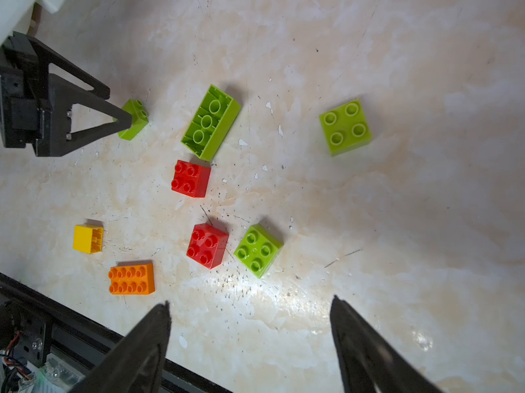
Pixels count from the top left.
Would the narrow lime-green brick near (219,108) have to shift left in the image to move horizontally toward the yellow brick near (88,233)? Yes.
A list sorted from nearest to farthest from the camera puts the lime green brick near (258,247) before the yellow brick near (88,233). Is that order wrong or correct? Correct.
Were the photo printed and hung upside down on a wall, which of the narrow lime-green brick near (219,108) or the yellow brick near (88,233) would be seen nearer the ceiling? The yellow brick.
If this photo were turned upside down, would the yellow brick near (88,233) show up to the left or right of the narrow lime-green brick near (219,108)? Right.
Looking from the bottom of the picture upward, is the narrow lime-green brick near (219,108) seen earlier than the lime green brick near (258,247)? No.
